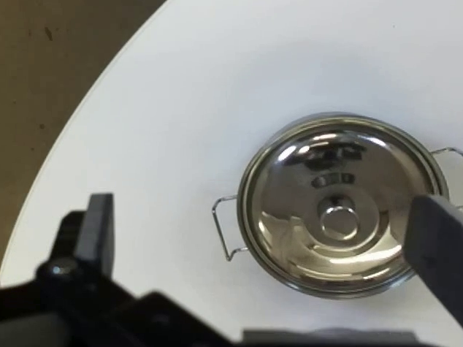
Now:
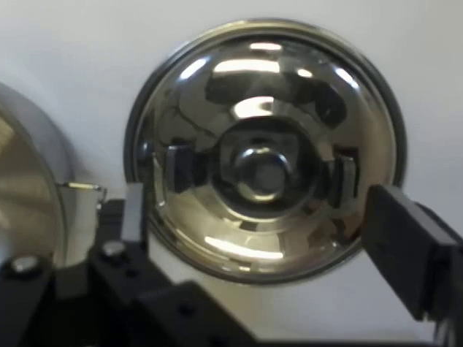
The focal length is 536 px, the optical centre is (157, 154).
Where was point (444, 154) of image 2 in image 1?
out of view
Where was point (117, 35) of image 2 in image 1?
[418, 58]
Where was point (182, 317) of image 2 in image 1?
on the gripper
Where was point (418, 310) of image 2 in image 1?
on the gripper
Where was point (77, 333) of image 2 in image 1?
on the gripper
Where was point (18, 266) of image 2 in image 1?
on the gripper
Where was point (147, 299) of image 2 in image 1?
on the gripper
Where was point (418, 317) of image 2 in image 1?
on the gripper
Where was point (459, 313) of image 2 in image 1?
on the gripper
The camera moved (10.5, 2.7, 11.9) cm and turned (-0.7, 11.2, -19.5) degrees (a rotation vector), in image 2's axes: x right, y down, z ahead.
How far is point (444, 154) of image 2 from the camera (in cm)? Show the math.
Match in image 1: out of view, so can't triangulate
Depth ≈ 17.8 cm
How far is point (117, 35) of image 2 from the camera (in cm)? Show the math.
Match in image 1: (418, 58)
Lens distortion: small
With the camera's turn undone = (418, 58) rotated by (0.7, -11.2, 19.5) degrees = (317, 128)
Parallax in x = 317 - 117 = 200 px
Pixels from centre = 317 - 157 = 160 px
Depth = (focal length · move right - pixels from centre · move ahead) / parallax = (536 · 10.5 - 160 · 11.9) / 200 = (5628 - 1904) / 200 = 3724 / 200 = 18.6 cm
